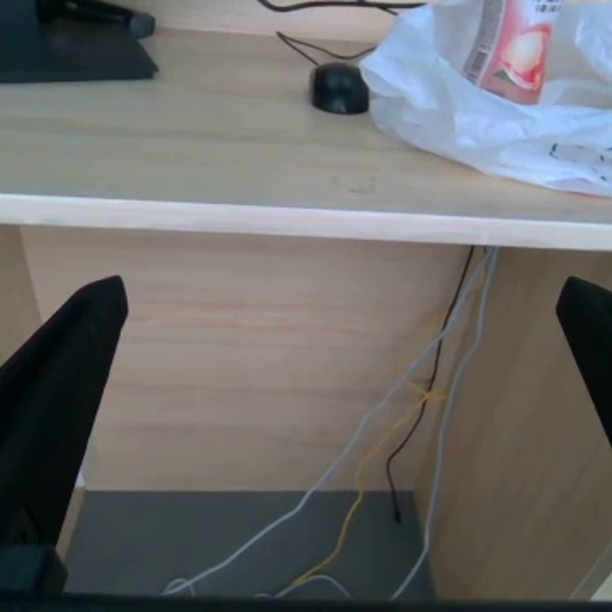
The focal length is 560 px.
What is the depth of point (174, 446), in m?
1.167
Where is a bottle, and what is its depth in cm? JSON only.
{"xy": [507, 58], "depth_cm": 42.5}
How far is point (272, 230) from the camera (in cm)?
31.9
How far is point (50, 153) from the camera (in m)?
0.356
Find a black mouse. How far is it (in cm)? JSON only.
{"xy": [337, 85], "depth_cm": 48.0}
